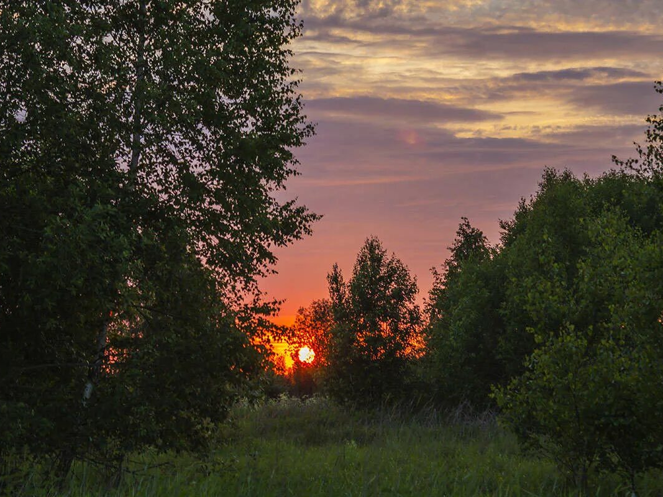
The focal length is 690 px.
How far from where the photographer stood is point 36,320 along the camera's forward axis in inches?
497

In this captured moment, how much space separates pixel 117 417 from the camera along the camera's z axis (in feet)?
43.1

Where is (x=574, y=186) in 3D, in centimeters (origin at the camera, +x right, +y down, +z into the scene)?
(1690, -434, 4782)

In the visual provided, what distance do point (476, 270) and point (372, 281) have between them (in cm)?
630

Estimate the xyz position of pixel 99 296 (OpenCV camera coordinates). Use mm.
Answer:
(-3869, 794, 11628)

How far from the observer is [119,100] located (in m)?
15.0

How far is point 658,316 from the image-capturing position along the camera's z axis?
42.2 ft

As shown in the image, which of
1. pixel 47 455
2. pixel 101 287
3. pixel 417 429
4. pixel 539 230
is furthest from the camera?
pixel 539 230

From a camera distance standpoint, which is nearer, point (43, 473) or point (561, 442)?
point (43, 473)

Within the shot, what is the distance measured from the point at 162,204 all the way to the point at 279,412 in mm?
21999

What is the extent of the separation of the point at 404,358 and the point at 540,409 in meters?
22.6

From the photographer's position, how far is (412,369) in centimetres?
3864

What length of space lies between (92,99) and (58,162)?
2.48m

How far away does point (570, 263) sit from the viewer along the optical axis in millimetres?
36056

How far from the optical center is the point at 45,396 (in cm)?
1290

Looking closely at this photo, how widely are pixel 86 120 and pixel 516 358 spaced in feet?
85.1

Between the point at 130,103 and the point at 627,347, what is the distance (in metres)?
12.2

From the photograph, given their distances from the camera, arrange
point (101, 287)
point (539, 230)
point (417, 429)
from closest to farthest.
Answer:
point (101, 287) < point (417, 429) < point (539, 230)

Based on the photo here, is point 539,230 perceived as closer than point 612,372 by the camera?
No

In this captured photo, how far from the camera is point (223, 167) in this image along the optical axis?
16049mm

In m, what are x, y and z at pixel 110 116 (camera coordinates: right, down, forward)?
(-4.58, -2.73, 14.41)

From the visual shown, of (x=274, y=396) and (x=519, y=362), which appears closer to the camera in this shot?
(x=519, y=362)

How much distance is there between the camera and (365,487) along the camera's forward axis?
14778 mm
